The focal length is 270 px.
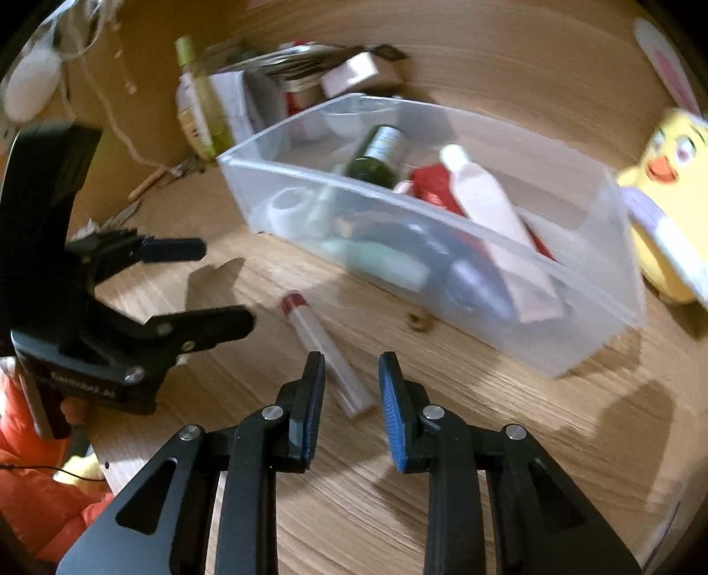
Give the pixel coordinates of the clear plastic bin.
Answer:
(443,226)

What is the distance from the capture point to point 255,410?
0.132 m

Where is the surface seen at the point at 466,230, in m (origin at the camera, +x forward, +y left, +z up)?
(0.093, -0.043, 0.024)

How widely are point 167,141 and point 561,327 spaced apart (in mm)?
566

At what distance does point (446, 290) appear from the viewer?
130mm

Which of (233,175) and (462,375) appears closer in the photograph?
(462,375)

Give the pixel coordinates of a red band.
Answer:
[294,300]

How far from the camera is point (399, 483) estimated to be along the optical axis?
4.03 inches

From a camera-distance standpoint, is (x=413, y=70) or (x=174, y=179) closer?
(x=413, y=70)

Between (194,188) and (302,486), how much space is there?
368 mm

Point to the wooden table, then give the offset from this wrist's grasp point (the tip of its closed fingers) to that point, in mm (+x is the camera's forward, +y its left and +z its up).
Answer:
(398, 508), offset (-35, -21, -61)

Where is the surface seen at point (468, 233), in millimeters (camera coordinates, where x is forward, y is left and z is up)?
(93, -44, 22)

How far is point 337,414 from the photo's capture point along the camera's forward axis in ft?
0.418

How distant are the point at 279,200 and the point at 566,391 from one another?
0.692 feet

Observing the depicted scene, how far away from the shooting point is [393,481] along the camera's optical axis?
0.103 meters

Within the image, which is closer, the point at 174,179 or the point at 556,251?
the point at 556,251

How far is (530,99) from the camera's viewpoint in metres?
0.194

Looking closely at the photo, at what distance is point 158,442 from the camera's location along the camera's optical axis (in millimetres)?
120

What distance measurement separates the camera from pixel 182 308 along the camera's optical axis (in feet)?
0.601

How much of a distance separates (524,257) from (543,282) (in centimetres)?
1.4
